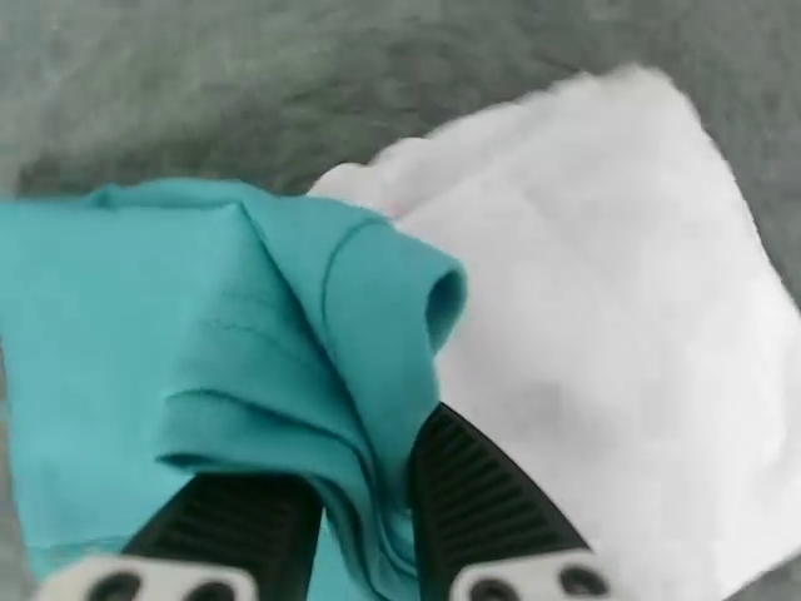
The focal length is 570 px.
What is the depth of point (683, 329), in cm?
17.7
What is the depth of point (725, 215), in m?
0.17
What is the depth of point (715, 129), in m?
0.17
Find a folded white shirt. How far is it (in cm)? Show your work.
Pixel: (588, 288)
Opposite edges: (478, 111), (767, 568)
Size in pixels = sqrt((767 - 478)**2 + (568 - 111)**2) = 541 px
True size ~ 17.6 cm
Distance = focal length * true size / size in pixels = 570 * 17.6 / 541 = 18.5 cm
